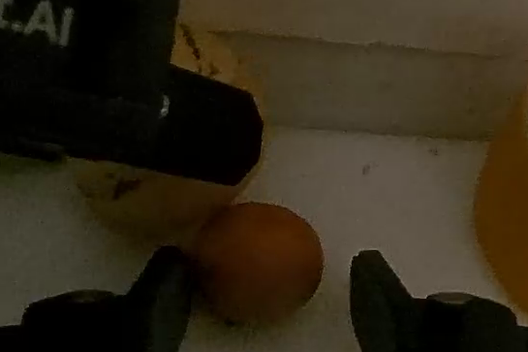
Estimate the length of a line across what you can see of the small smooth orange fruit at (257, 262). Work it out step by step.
True size ≈ 2.9 cm
Endpoints: (232, 203), (283, 321)
Apparent size = √((283 − 232)² + (321 − 203)²) = 129 px
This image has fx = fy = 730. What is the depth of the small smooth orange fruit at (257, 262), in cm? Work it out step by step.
Distance = focal length × true size ÷ apparent size = 730 × 2.9 ÷ 129 = 16.4 cm
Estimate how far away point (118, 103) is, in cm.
7.5
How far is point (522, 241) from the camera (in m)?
0.170
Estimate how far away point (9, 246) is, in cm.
17.0
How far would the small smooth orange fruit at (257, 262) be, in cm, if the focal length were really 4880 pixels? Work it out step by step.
Distance = focal length × true size ÷ apparent size = 4880 × 2.9 ÷ 129 = 109.7 cm
